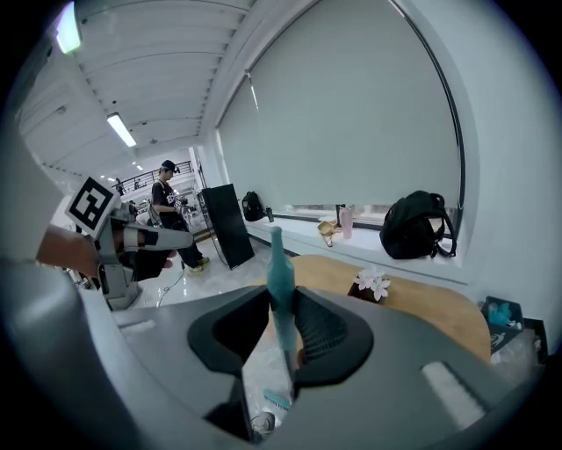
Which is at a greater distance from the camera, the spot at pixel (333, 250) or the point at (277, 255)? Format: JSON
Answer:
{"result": "spot at pixel (333, 250)"}
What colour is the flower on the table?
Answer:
White
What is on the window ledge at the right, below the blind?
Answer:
It is a black backpack.
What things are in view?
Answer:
Gripper, teal bottle, wooden table, white flower, backpacks, person, window blinds, ceiling lights
